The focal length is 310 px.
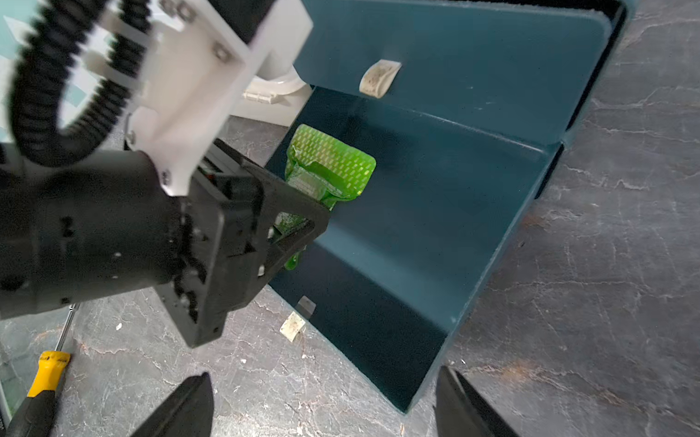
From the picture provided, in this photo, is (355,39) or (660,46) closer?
(355,39)

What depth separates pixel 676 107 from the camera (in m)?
0.24

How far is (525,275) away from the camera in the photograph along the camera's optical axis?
0.752 feet

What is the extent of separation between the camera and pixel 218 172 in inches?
4.72

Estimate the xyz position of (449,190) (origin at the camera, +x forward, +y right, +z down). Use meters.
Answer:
(0.266, 0.080, -0.022)

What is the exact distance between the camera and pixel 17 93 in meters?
0.07

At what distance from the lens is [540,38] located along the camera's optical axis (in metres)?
0.13

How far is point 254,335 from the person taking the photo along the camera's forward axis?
0.27 m

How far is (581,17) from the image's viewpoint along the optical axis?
119 mm

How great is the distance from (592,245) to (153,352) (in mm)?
383

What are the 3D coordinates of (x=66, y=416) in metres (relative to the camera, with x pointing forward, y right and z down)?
(0.295, -0.300, 0.196)

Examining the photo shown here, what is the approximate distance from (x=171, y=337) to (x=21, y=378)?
0.23m

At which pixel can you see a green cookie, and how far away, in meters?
[329, 167], 0.216 meters

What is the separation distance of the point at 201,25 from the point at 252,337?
235mm

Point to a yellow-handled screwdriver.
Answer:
[29, 412]

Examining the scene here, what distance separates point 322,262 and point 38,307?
196 millimetres

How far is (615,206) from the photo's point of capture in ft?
0.76

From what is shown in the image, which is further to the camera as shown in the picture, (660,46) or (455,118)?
(660,46)

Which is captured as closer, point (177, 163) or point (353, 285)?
point (177, 163)
